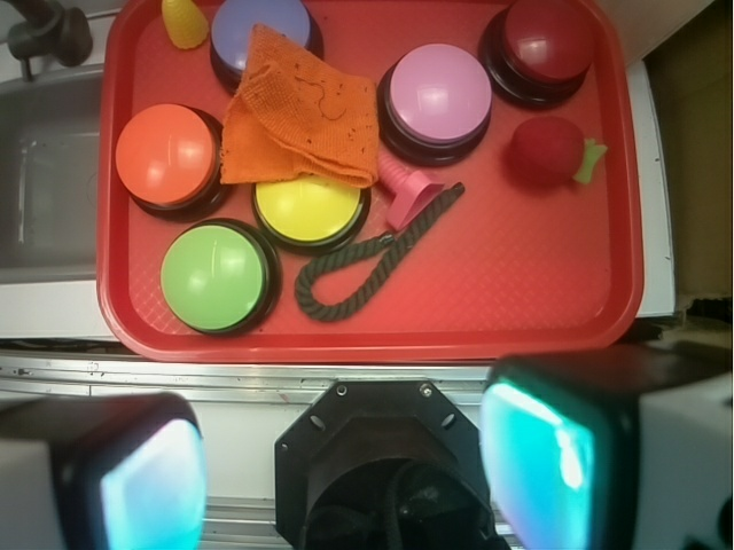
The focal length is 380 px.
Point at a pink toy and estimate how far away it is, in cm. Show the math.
Pixel: (407, 197)
Opposite edges: (386, 217), (413, 169)
Size in pixels = sqrt((413 - 386)^2 + (217 - 169)^2) = 55 px
True size ≈ 3.8 cm
Depth = focal length * true size / size in pixels = 380 * 3.8 / 55 = 26.3 cm
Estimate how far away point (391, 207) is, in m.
0.26
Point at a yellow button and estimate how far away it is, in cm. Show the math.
Pixel: (310, 209)
Opposite edges: (255, 209), (361, 217)
Size in pixels = sqrt((361 - 255)^2 + (217 - 209)^2) = 106 px
True size ≈ 7.2 cm
Depth = focal length * true size / size in pixels = 380 * 7.2 / 106 = 25.8 cm
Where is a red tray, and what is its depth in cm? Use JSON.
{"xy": [539, 287], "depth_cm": 28.7}
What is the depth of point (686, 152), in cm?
28.6
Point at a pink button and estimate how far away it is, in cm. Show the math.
Pixel: (438, 92)
Opposite edges: (387, 96), (491, 96)
Size in pixels = 491 - 387 = 104 px
True size ≈ 7.3 cm
Depth = focal length * true size / size in pixels = 380 * 7.3 / 104 = 26.7 cm
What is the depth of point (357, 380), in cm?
26.8
